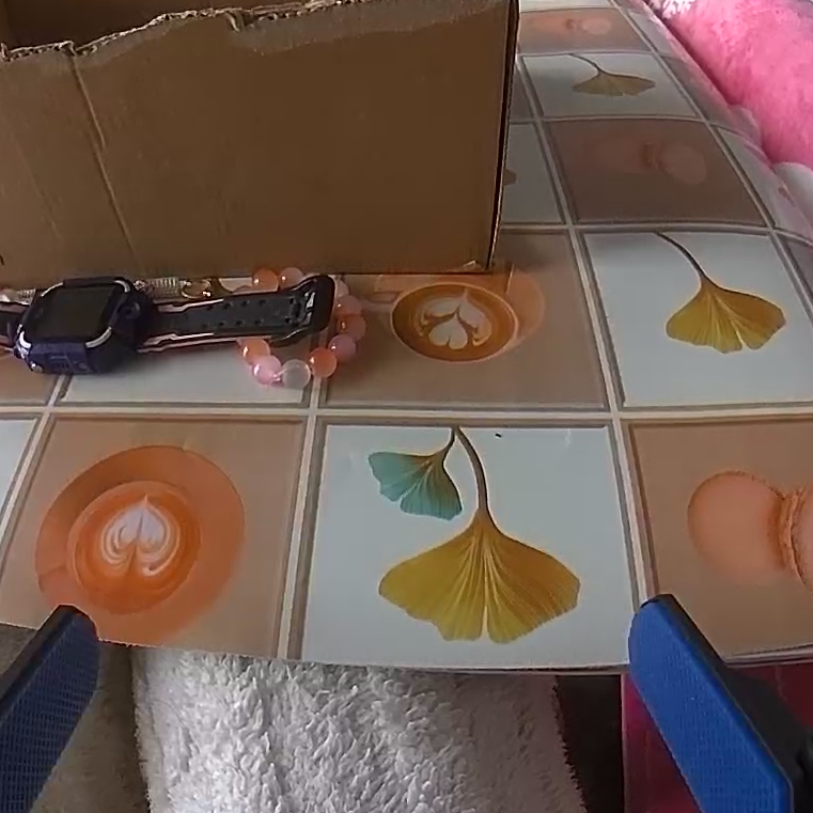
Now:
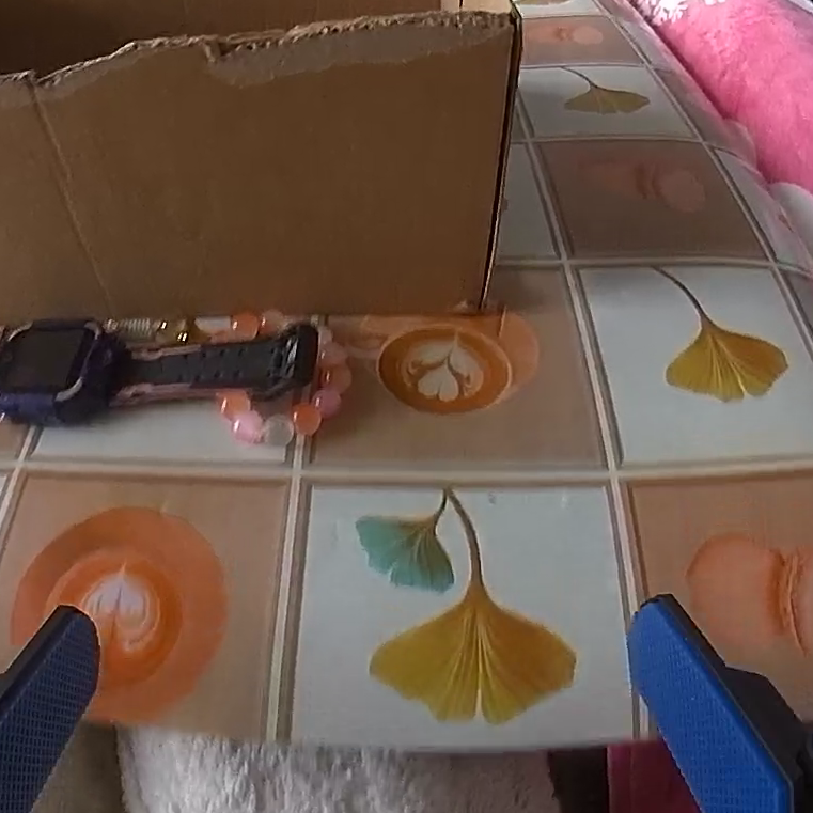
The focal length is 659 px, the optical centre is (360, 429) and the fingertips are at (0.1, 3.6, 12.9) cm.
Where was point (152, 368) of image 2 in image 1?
[177, 318]
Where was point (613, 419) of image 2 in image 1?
[615, 366]
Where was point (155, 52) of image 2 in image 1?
[185, 23]
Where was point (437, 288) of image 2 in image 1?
[447, 248]
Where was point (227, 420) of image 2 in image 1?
[248, 364]
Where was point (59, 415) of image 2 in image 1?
[88, 362]
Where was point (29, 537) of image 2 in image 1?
[55, 475]
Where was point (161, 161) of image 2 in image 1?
[189, 124]
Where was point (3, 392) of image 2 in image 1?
[35, 343]
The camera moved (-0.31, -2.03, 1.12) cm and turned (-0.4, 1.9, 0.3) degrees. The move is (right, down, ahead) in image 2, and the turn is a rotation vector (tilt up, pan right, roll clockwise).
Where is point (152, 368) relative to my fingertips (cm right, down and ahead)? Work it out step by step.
In image 1: (177, 318)
Lens distortion: small
Without the rotation = (177, 318) rotated by (0.4, -1.9, -0.3) degrees = (152, 313)
Disparity in y = 313 - 368 = -55 px
Pixels from centre = 313 - 429 = -116 px
Depth = (focal length · move down - pixels from centre · move ahead) / disparity = (659 · (-2.03) - (-116) · 1.12) / (-55) = (-1337.77 - (-129.92)) / (-55) = -1207.85 / (-55) = 22.0 cm
Right of the camera ≈ -7.2 cm
Down from the camera ≈ -2.1 cm
From the fingertips = (right, down, depth) - fingertips = (-7.2, -2.1, 22.0) - (0.1, 3.6, 12.9) = (-7.3, -5.7, 9.1) cm
Would the fingertips close on that exact spot? no
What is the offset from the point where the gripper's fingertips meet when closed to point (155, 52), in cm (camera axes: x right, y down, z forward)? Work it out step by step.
In image 1: (185, 23)
Lens distortion: too large to triangulate
Estimated depth ≈ 15.1 cm
Right of the camera ≈ -5.5 cm
Down from the camera ≈ -10.2 cm
From the fingertips = (right, down, depth) - fingertips = (-5.5, -10.2, 15.1) - (0.1, 3.6, 12.9) = (-5.6, -13.8, 2.2) cm
Would the fingertips close on that exact spot? no
